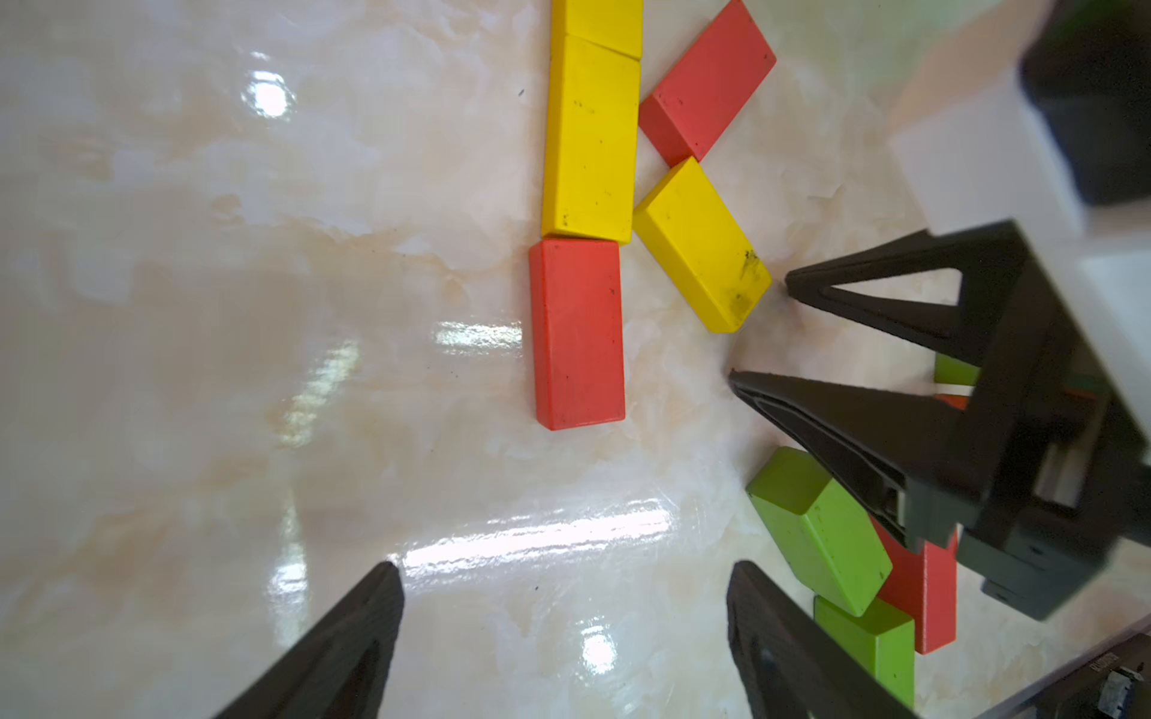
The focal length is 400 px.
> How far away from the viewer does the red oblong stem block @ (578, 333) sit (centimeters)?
about 13.6 centimeters
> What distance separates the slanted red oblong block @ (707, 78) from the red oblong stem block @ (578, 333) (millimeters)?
about 106 millimeters
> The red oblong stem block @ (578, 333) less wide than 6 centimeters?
yes
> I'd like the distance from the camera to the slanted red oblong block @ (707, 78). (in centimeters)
about 15.3 centimeters
